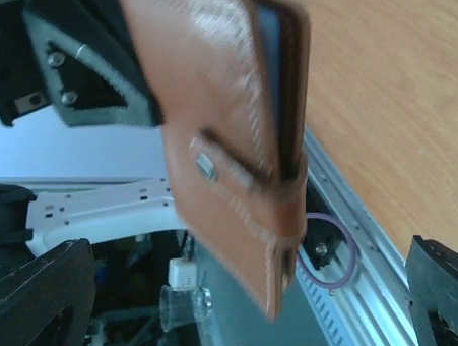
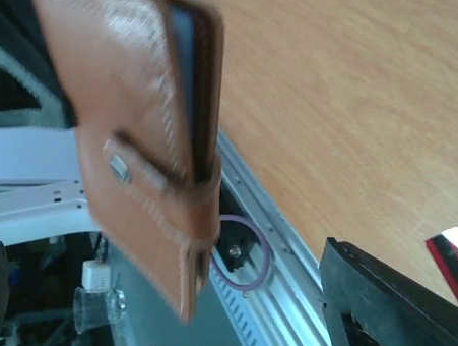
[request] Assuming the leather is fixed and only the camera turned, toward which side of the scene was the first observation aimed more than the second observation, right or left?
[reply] left
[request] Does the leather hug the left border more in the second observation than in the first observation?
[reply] yes
